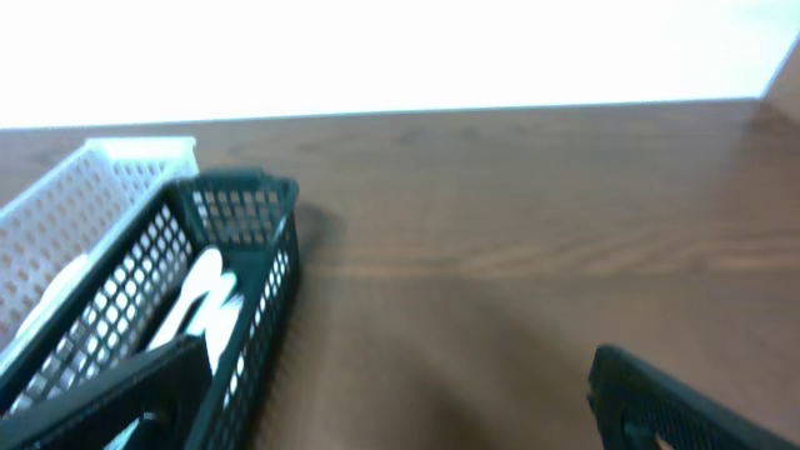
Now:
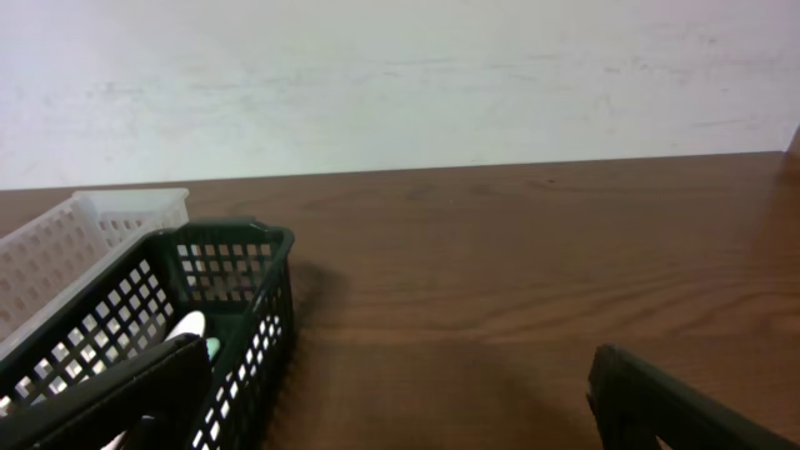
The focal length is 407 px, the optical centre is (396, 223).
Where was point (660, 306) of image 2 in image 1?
[615, 248]
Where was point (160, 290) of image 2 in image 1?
[181, 232]
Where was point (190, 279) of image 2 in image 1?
[205, 222]
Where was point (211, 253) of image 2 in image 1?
[224, 199]
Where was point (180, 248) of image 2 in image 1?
[195, 195]
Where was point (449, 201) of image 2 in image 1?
[438, 145]
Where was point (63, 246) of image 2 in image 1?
[84, 191]
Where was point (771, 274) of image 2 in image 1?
[715, 220]
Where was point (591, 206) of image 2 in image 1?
[570, 153]
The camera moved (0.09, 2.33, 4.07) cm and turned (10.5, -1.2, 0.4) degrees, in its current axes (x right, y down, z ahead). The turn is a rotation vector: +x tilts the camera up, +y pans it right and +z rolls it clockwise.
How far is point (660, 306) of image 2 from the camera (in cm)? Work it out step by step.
Same point in image 1: (615, 248)
Lens distortion: small
With the camera's turn undone = (615, 248) rotated by (-10.5, 1.2, -0.4) degrees = (633, 324)
Shift in x = 633 - 660 = -27 px
Pixels from centre = 633 - 396 = 237 px
Depth = (focal length × move right - pixels from centre × move ahead) / shift = (407 × 0.09 - 237 × 4.07) / (-27) = (36.63 - 964.59) / (-27) = -927.96 / (-27) = 34.4 cm
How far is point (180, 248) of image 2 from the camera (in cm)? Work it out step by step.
Same point in image 1: (195, 195)
Lens distortion: small
With the camera's turn undone = (195, 195) rotated by (-10.5, 1.2, -0.4) degrees = (205, 271)
Shift in x = 205 - 180 = 25 px
Pixels from centre = 205 - 396 = -191 px
Depth = (focal length × move right - pixels from centre × move ahead) / shift = (407 × 0.09 - (-191) × 4.07) / 25 = (36.63 - (-777.37)) / 25 = 814 / 25 = 32.6 cm
